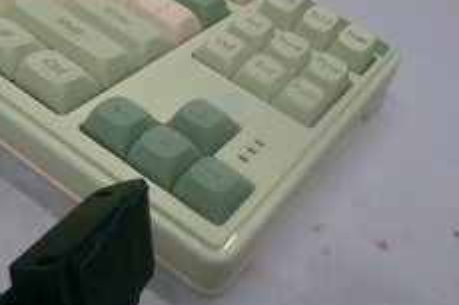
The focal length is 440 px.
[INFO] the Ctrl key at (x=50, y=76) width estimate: 2.2 centimeters
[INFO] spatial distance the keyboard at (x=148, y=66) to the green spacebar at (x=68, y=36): 2.9 centimeters
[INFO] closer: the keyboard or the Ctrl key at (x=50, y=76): The Ctrl key
